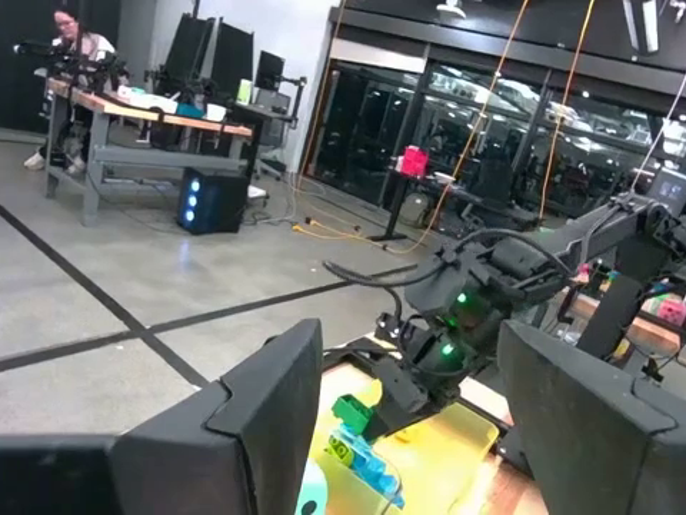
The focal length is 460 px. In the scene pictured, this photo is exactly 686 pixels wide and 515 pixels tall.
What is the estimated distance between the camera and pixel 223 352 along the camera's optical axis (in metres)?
2.342

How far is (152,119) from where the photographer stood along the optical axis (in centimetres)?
328.5

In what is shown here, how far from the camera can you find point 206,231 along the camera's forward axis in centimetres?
388.0

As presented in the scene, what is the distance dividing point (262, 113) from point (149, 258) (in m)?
1.595

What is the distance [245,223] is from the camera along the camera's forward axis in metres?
4.400

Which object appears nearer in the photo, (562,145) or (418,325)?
(418,325)

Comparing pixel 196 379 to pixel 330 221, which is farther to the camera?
pixel 330 221

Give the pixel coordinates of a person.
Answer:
[66,29]

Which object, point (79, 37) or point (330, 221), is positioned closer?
point (79, 37)

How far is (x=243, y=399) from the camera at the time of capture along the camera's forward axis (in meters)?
0.068

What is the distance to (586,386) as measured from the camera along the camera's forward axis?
6.8cm

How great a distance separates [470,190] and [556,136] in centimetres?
102.0

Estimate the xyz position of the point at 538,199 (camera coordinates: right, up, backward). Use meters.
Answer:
(2.040, 0.605, -4.713)

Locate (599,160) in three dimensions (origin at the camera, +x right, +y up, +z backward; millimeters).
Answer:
(2540, 956, -4413)

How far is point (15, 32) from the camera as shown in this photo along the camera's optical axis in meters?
4.695

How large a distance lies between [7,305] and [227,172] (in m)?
1.988

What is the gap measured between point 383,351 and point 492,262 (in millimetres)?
445

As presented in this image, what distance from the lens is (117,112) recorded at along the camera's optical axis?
10.293ft
